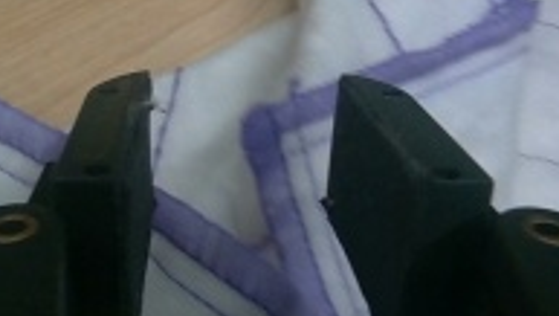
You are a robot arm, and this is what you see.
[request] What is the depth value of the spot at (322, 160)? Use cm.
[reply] 15.1
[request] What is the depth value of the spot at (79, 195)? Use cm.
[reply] 7.4
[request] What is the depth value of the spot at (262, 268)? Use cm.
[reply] 13.4
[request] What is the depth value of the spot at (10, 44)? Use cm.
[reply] 16.4
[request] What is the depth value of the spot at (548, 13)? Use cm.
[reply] 19.4
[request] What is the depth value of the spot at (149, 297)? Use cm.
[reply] 12.7
